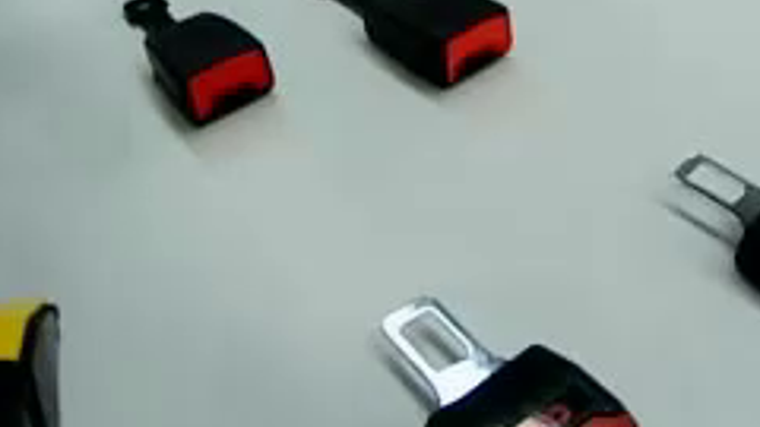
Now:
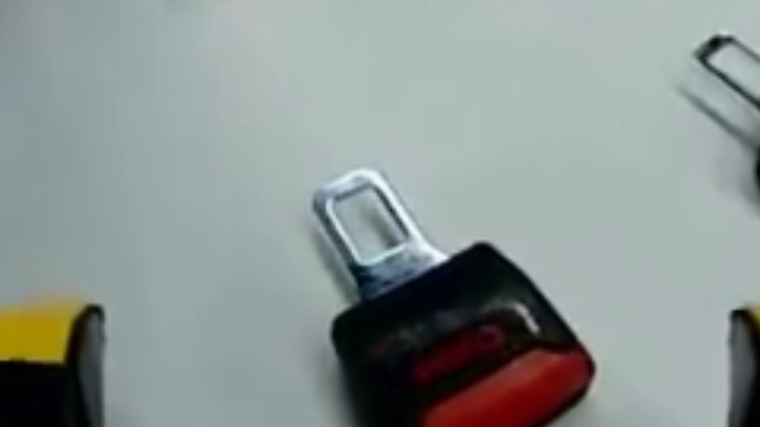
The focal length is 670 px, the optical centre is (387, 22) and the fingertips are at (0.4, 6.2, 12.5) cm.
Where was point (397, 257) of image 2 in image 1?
[464, 368]
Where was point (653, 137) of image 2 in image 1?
[646, 245]
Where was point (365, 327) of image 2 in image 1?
[455, 421]
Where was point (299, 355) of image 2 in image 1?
out of view
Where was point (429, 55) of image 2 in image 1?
[449, 194]
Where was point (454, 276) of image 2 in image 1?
[518, 372]
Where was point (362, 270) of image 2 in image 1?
[436, 382]
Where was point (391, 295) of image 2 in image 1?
[469, 395]
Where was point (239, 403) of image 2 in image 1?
out of view
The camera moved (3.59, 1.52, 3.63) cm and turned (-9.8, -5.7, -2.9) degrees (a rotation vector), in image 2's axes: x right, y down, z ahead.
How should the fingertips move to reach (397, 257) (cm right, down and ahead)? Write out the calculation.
Same point in image 1: (464, 368)
Lens distortion: large, but it has little effect on this depth
With the camera's turn undone = (464, 368) rotated by (9.8, 5.7, 2.9) degrees = (511, 242)
Disparity in x = 511 - 397 = 114 px
Pixels from centre = 511 - 387 = 124 px
Depth = (focal length × move right - pixels from centre × move ahead) / disparity = (670 × 3.59 - 124 × 3.63) / 114 = (2405.3 - 450.12) / 114 = 1955.18 / 114 = 17.2 cm
Right of the camera ≈ 0.3 cm
Down from the camera ≈ 6.3 cm
Offset = (right, down, depth) - fingertips = (0.3, 6.3, 17.2) - (0.4, 6.2, 12.5) = (-0.1, 0.1, 4.7) cm
Between the fingers? no
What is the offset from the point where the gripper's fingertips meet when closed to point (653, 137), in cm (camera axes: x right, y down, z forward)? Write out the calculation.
Same point in image 1: (646, 245)
Lens distortion: too large to triangulate
Estimated depth ≈ 20.1 cm
Right of the camera ≈ 8.6 cm
Down from the camera ≈ 3.7 cm
Offset = (right, down, depth) - fingertips = (8.6, 3.7, 20.1) - (0.4, 6.2, 12.5) = (8.2, -2.5, 7.6) cm
Between the fingers? no
